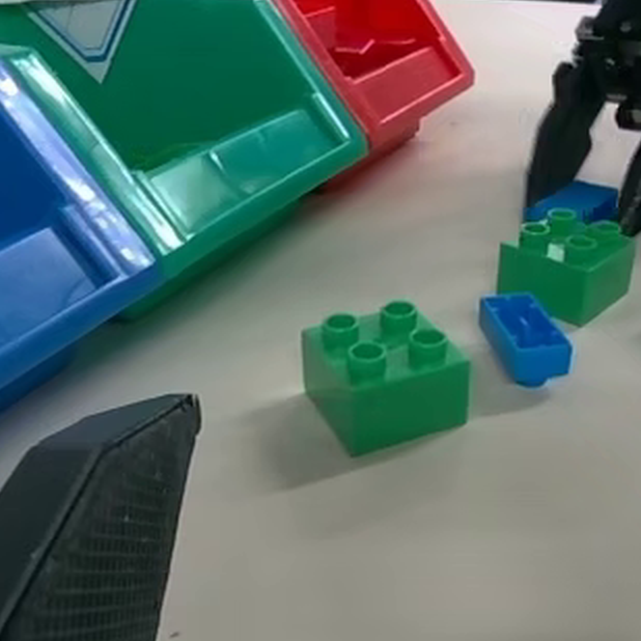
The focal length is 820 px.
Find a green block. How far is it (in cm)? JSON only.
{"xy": [384, 374], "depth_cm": 19.1}
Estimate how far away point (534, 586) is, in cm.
15.6
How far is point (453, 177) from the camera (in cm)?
36.3
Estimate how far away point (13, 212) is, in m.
0.20
